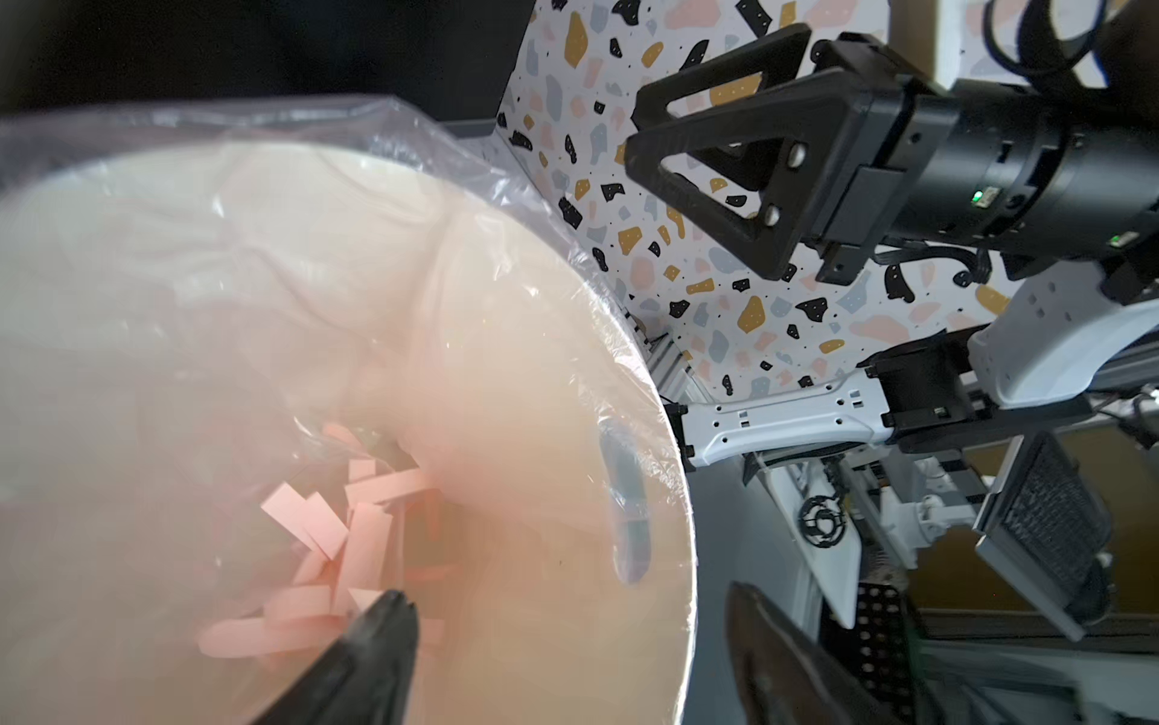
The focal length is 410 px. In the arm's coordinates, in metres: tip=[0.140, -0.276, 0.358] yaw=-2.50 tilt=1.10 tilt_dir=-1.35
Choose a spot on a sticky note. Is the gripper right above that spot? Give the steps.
Sticky note: at (284, 504)
Where the gripper would land: (340, 606)
Error right in the picture: about -0.046 m
Error up in the picture: about 0.056 m
Picture right, in the arm's axes = (cos(yaw), sin(yaw)) = (cos(-2.50), sin(-2.50)) = (-0.801, -0.598)
Picture up, in the arm's axes = (-sin(yaw), cos(yaw)) = (0.598, -0.801)
Move = error right * picture right + error up * picture up = -0.046 * (-0.801, -0.598) + 0.056 * (0.598, -0.801) = (0.070, -0.017) m
Target = tip + move = (0.140, -0.276) + (0.070, -0.017) = (0.210, -0.293) m
Distance to move = sqrt(0.070^2 + (-0.017)^2) = 0.072 m
Lined up (within 0.02 m)? 0.072 >= 0.02, so no
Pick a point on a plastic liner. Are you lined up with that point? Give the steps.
Plastic liner: at (275, 273)
Where the gripper would land: (340, 606)
Error right in the picture: about -0.081 m
Error up in the picture: about 0.109 m
Picture right, in the arm's axes = (cos(yaw), sin(yaw)) = (cos(-2.50), sin(-2.50)) = (-0.801, -0.598)
Picture up, in the arm's axes = (-sin(yaw), cos(yaw)) = (0.598, -0.801)
Move = error right * picture right + error up * picture up = -0.081 * (-0.801, -0.598) + 0.109 * (0.598, -0.801) = (0.130, -0.039) m
Target = tip + move = (0.140, -0.276) + (0.130, -0.039) = (0.270, -0.315) m
Distance to move = sqrt(0.130^2 + (-0.039)^2) = 0.136 m
Lined up (within 0.02 m)? 0.136 >= 0.02, so no
